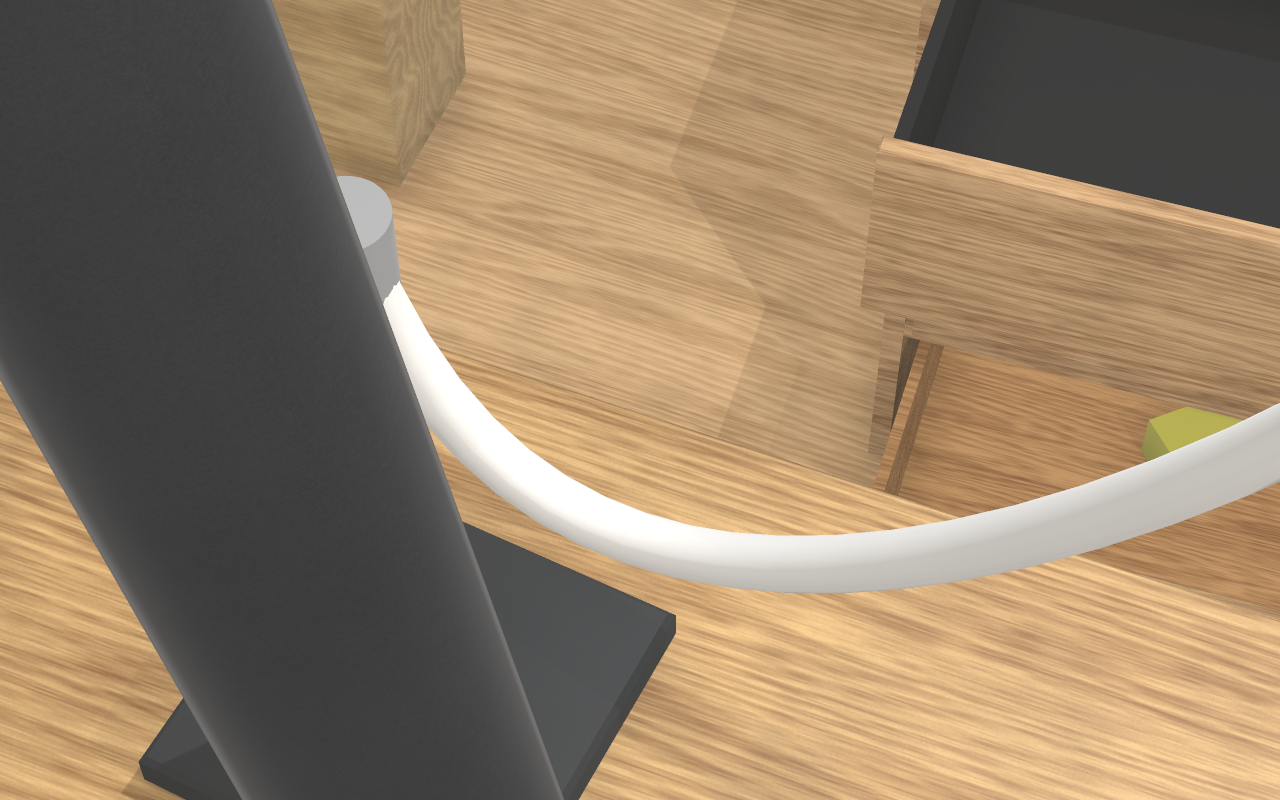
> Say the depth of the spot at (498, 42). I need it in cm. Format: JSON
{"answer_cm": 218.1}
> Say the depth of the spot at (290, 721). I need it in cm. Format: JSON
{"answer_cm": 33.6}
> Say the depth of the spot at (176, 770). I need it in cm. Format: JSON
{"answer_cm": 77.1}
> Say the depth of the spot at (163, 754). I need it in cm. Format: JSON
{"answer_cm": 77.4}
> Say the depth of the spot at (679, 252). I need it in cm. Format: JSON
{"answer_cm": 205.2}
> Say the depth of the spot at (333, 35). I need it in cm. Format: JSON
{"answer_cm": 197.0}
